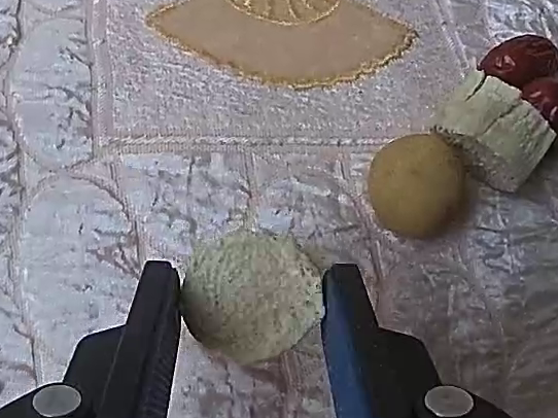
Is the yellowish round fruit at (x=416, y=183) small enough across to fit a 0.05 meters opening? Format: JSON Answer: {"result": true}
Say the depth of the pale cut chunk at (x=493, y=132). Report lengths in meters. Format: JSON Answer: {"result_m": 0.142}
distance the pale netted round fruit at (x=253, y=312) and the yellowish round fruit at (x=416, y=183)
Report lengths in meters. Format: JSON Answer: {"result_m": 0.050}
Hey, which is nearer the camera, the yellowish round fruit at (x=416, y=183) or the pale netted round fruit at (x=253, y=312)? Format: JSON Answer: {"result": "pale netted round fruit"}
